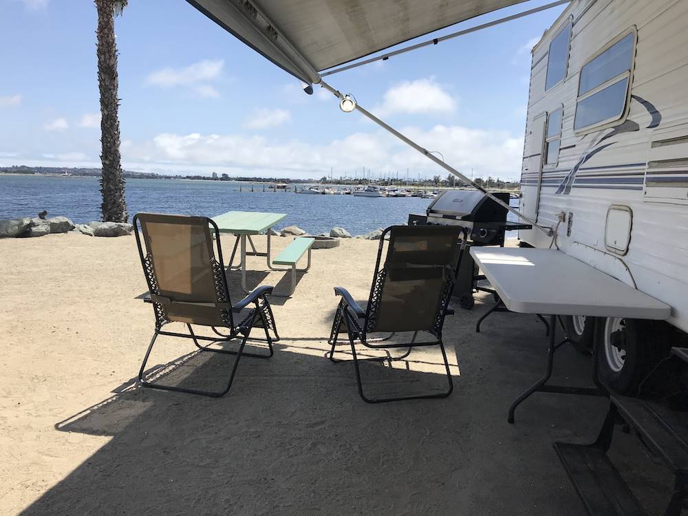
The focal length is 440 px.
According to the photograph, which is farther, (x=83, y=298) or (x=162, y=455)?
(x=83, y=298)

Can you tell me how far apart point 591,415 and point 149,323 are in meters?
3.50

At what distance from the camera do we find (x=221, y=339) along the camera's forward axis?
2.86m

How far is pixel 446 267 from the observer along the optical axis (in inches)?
110

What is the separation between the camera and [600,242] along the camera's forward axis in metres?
3.04

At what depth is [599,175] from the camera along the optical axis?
10.3 ft

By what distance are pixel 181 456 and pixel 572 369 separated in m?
2.79

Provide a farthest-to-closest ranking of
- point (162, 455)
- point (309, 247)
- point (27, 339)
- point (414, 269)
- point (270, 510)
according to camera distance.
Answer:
point (309, 247) → point (27, 339) → point (414, 269) → point (162, 455) → point (270, 510)

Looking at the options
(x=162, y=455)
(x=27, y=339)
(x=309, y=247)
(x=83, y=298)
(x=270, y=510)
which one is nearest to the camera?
(x=270, y=510)

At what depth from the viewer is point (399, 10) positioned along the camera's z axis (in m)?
3.92

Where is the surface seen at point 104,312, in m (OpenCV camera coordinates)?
(-2.26, 0.51, 4.16)

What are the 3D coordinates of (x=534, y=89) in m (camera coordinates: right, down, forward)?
(2.35, -2.07, 5.44)

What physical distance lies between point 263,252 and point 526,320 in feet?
14.3

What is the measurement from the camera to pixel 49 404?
254cm

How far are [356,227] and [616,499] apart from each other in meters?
21.0

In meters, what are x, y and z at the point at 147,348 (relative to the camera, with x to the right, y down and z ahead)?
(-1.50, 0.69, 3.36)

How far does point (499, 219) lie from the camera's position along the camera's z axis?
530cm

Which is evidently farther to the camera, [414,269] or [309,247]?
[309,247]

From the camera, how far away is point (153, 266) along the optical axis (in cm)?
280

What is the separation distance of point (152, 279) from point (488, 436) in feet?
7.40

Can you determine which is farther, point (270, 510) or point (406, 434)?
point (406, 434)

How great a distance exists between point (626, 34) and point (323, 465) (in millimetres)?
3158

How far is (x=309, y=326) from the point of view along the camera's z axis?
4109 mm
